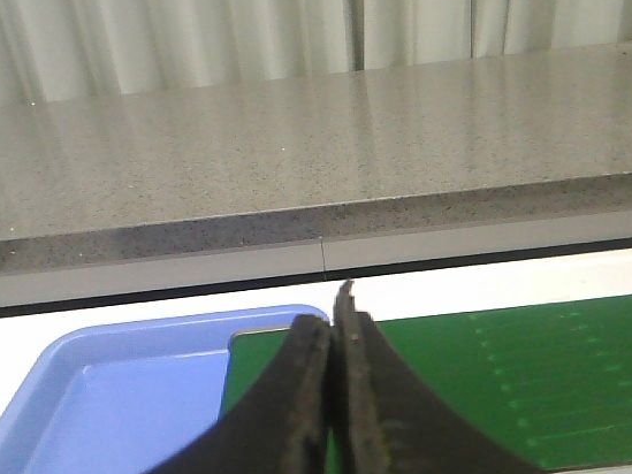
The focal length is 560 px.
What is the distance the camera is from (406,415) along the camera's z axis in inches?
3.09

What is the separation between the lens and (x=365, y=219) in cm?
59.9

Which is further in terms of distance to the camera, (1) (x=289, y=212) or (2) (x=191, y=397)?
(1) (x=289, y=212)

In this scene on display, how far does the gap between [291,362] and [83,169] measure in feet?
2.429

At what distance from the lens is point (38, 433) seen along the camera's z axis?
466 mm

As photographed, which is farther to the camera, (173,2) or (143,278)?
(173,2)

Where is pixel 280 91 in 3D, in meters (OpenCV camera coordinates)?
(-0.069, -0.282, 1.088)

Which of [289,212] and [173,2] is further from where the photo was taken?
[173,2]

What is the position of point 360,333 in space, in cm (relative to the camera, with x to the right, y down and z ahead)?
(0.9, 1.8, 10.8)

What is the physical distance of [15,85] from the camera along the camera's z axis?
1164 millimetres

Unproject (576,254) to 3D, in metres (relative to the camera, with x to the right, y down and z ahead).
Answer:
(0.292, 0.020, 0.629)

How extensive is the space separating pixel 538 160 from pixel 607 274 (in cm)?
14.3

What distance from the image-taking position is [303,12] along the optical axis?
113.3cm

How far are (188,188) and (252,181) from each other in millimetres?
76

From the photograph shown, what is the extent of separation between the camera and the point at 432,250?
24.80 inches

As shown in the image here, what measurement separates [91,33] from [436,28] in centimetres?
68.9

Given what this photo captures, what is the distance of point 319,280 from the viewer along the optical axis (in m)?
0.644

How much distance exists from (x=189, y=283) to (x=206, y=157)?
0.203m

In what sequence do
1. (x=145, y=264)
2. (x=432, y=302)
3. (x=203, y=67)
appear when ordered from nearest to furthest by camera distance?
(x=432, y=302)
(x=145, y=264)
(x=203, y=67)

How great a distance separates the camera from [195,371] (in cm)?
52.1

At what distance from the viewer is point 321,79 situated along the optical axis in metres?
1.129

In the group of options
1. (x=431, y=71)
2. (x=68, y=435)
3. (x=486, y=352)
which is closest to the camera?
(x=486, y=352)

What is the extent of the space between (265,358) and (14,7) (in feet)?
3.202
